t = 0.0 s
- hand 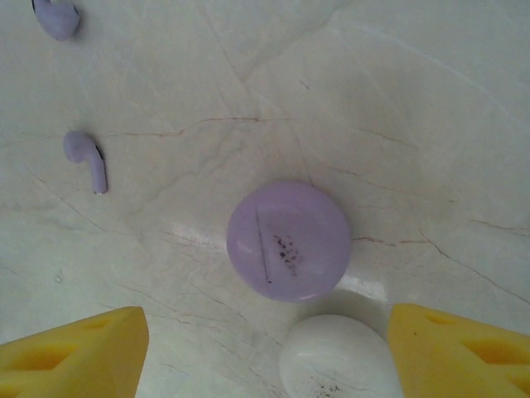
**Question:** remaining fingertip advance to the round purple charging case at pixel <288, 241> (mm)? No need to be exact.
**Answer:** 32 mm

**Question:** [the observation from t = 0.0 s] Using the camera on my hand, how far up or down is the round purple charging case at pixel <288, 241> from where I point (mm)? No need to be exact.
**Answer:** Up: 7 mm

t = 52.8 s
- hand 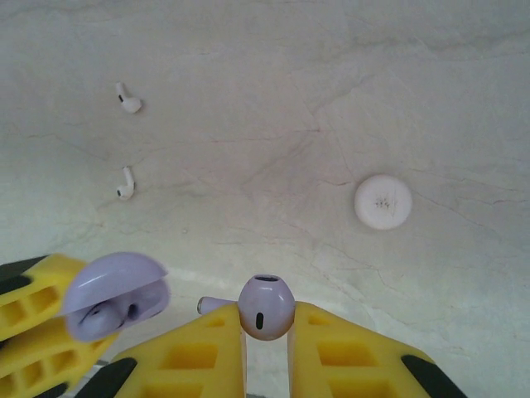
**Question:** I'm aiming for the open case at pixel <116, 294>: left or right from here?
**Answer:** Left

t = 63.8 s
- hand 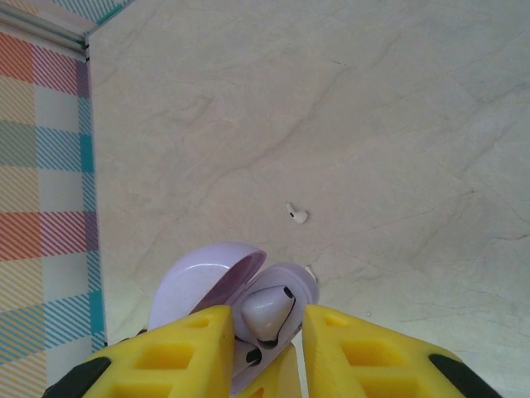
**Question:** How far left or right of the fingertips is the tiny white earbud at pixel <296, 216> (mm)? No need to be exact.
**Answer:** Right: 40 mm

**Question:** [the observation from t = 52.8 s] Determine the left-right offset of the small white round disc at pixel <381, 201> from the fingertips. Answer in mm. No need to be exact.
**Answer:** Right: 102 mm

